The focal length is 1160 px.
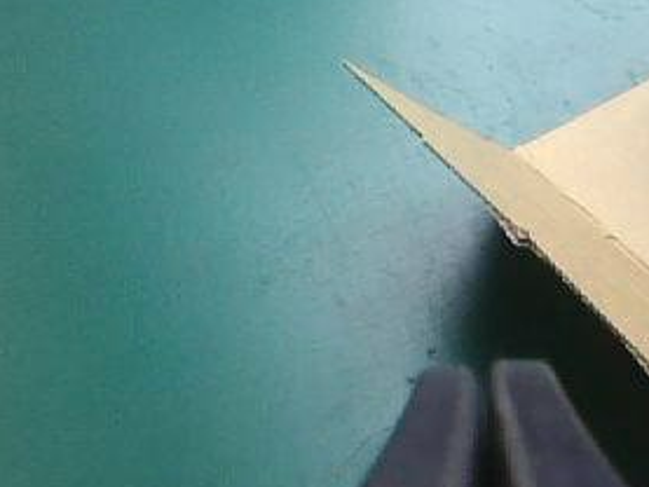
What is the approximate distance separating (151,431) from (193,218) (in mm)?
106

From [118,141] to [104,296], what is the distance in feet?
0.325

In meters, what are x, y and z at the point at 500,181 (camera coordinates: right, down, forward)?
(0.055, -0.019, 0.360)

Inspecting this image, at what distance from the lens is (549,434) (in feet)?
0.325

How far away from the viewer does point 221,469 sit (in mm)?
386

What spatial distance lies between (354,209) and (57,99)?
187mm

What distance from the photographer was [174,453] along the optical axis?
0.396m

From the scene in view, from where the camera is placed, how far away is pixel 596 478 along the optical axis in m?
0.091

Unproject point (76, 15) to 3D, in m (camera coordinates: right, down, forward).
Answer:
(-0.131, -0.122, 0.630)

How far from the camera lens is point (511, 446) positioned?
0.321 ft

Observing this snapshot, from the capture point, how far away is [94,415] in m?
0.417

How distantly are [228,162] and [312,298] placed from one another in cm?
9.8

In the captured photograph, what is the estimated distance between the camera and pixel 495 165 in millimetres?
388

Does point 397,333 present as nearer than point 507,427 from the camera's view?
No

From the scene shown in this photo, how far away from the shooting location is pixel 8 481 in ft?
1.332

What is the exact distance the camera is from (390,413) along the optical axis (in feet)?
1.261

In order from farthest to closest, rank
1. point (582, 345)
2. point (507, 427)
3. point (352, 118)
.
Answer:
point (352, 118)
point (582, 345)
point (507, 427)

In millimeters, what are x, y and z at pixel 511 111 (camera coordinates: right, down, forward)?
(79, -56, 483)

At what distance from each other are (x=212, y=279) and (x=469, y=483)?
36.3 cm

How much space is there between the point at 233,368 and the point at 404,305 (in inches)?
2.48

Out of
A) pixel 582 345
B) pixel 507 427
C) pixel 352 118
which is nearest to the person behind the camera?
pixel 507 427

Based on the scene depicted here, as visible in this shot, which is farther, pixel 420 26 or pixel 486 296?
pixel 420 26
